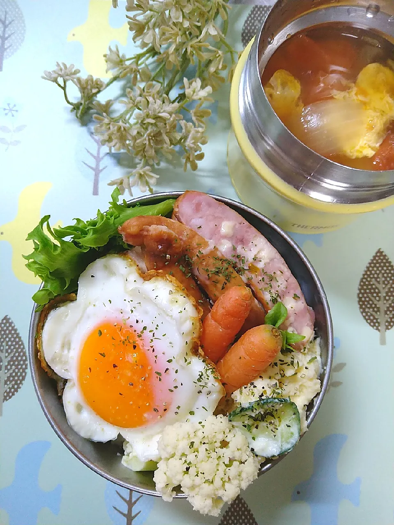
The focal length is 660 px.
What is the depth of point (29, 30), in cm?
35.5
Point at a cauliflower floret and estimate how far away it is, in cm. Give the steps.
Position in the image: (205, 463)
Edge pixels: (161, 460), (258, 466)
Apparent span = sqrt((258 - 161)**2 + (466 - 460)**2) = 97 px
Actual span ~ 4.0 cm
Depth = focal length * actual span / apparent span = 660 * 4.0 / 97 = 27.2 cm
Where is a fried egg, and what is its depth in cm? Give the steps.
Position in the image: (129, 355)
Edge pixels: (96, 261), (157, 459)
Apparent span = sqrt((157 - 96)**2 + (459 - 261)**2) = 207 px
Actual span ~ 9.1 cm
Depth = focal length * actual span / apparent span = 660 * 9.1 / 207 = 29.0 cm
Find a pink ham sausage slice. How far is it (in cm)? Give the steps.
Position in the image: (248, 257)
Edge pixels: (186, 192), (312, 334)
Apparent span = sqrt((312 - 186)**2 + (334 - 192)**2) = 190 px
Actual span ~ 8.6 cm
Depth = focal length * actual span / apparent span = 660 * 8.6 / 190 = 29.9 cm
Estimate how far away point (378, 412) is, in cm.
33.0
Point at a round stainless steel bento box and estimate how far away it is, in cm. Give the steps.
Position in the image: (112, 450)
Edge pixels: (66, 446), (310, 265)
Apparent span = sqrt((310 - 66)**2 + (446 - 265)**2) = 304 px
Actual span ~ 13.6 cm
Depth = focal length * actual span / apparent span = 660 * 13.6 / 304 = 29.5 cm
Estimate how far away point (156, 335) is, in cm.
28.7
